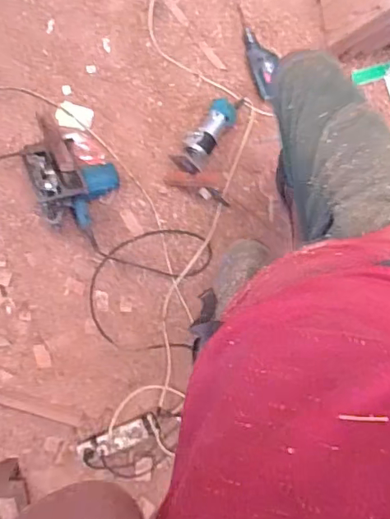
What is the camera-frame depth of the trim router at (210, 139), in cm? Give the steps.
Edge pixels: (242, 98), (186, 172)
Real span across the line of sight: about 25.9 cm
Apparent span = sqrt((242 - 186)^2 + (172 - 98)^2) = 93 px
Focal length: about 500 px
Depth = focal length * real span / apparent span = 500 * 25.9 / 93 = 139.2 cm
